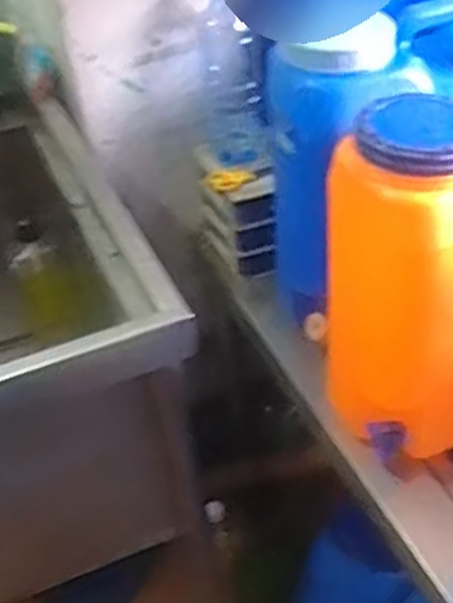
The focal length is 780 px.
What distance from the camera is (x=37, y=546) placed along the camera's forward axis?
3.309ft

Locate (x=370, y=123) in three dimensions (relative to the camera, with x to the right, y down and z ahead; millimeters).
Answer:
(136, -166, 755)

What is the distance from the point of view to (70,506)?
976 millimetres

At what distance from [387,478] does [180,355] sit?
0.32 m

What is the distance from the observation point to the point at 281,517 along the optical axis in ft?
5.48

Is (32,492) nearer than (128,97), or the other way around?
(32,492)

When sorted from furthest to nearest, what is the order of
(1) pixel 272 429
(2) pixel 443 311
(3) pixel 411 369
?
(1) pixel 272 429
(3) pixel 411 369
(2) pixel 443 311

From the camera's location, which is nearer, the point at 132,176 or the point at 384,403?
the point at 384,403

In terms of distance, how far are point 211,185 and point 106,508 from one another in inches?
20.49

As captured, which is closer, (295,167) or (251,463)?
(295,167)

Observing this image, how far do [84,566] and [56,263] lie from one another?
1.796 ft

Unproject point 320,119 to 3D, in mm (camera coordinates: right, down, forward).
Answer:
(111, -209, 936)

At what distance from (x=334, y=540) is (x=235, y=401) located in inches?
18.08

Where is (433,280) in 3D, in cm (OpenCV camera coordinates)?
(19.8, -2.0, 74.5)

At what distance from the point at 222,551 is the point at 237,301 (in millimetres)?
461

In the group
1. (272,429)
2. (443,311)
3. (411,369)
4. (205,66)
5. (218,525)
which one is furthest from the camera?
(272,429)

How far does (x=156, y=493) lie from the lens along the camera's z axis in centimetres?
102.5

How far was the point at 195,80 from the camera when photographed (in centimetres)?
124.4

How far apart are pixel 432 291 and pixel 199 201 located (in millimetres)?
691

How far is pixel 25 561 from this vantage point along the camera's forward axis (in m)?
1.02

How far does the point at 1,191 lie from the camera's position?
1426mm

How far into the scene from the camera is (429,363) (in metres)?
0.83

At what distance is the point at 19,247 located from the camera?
1364 millimetres
